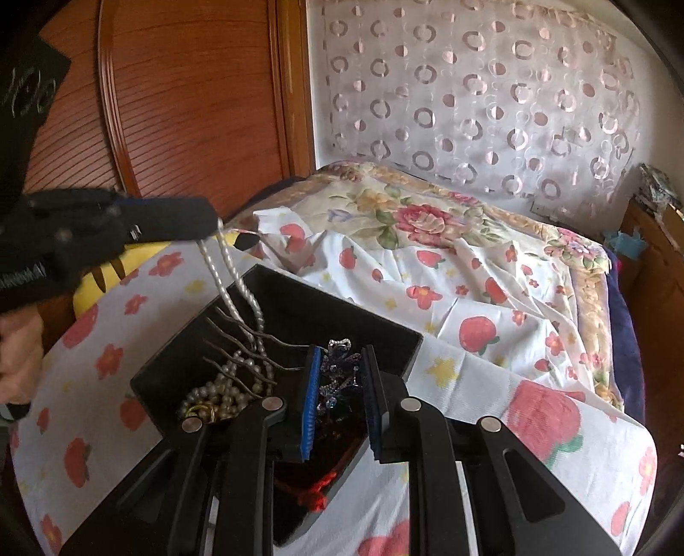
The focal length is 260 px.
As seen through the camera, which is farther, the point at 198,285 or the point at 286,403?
the point at 198,285

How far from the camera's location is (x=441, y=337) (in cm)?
47.4

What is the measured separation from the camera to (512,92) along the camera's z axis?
0.999 m

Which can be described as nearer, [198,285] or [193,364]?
[193,364]

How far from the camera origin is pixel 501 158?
1331mm

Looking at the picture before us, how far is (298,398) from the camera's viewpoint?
8.3 centimetres

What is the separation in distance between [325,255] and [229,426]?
504mm

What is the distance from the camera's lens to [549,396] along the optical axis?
0.484 ft

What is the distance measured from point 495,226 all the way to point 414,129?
3.666 ft

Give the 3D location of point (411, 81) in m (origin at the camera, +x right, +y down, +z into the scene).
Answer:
(0.468, -1.367, 1.297)

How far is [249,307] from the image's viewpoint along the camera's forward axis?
0.615ft

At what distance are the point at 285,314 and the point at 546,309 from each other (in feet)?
2.155

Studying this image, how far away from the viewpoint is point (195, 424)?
0.207ft

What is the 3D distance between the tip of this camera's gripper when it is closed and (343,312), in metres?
0.036

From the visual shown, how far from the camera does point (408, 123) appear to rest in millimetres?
1517

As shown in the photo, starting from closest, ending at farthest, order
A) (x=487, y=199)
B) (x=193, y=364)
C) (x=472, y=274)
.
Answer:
(x=193, y=364), (x=472, y=274), (x=487, y=199)

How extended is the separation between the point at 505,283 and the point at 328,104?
6.131 feet

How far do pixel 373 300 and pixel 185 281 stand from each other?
1.169ft

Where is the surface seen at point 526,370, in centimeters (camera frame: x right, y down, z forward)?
(33.1, 14.6, 37.0)

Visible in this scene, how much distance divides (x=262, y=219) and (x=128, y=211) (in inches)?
27.39

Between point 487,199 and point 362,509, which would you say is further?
point 487,199

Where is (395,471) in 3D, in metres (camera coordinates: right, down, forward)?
(0.033, 0.112, 0.130)

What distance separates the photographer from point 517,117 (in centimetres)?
109.2

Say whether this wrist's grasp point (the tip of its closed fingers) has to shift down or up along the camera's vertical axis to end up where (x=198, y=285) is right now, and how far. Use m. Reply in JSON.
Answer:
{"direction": "up", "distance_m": 0.040}

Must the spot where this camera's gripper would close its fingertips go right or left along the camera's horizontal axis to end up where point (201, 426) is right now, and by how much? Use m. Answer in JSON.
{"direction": "left", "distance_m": 0.043}

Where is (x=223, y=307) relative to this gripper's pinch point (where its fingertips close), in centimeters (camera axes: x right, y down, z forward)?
(-8.3, -2.4, 4.0)

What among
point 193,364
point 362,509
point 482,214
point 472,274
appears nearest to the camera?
point 362,509
